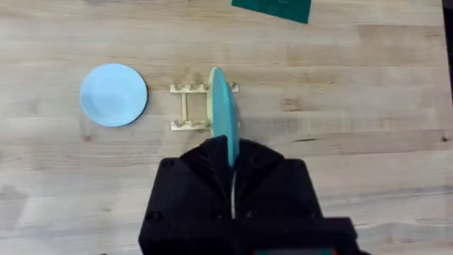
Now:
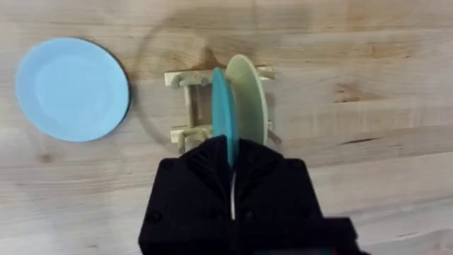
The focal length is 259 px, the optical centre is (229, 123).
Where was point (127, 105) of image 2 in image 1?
[145, 105]
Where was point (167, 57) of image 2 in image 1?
[172, 78]
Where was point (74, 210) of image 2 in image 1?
[99, 178]
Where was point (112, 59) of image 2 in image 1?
[140, 77]
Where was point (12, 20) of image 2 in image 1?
[86, 54]
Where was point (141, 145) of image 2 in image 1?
[150, 133]
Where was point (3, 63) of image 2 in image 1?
[75, 77]
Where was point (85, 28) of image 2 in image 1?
[126, 60]
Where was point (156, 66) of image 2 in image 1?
[165, 83]
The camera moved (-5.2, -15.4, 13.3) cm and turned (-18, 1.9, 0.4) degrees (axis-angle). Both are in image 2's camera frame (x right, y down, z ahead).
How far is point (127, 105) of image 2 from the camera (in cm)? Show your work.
Same point in image 1: (145, 105)
Lens distortion: small
Without the rotation = (145, 105) rotated by (18, -1.9, -0.4) degrees = (128, 18)
Shift in y = 18 - 105 = -87 px
Pixels from centre = 18 - 123 = -105 px
Depth = (focal length · move down - pixels from centre · move ahead) / shift = (259 · (-15.4) - (-105) · 13.3) / (-87) = (-3988.6 - (-1396.5)) / (-87) = -2592.1 / (-87) = 29.8 cm
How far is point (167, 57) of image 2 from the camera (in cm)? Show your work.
Same point in image 1: (172, 78)
Lens distortion: small
Without the rotation = (172, 78) rotated by (18, -1.9, -0.4) degrees = (155, -14)
Shift in y = -14 - 57 = -71 px
Pixels from centre = -14 - 123 = -137 px
Depth = (focal length · move down - pixels from centre · move ahead) / shift = (259 · (-15.4) - (-137) · 13.3) / (-71) = (-3988.6 - (-1822.1)) / (-71) = -2166.5 / (-71) = 30.5 cm
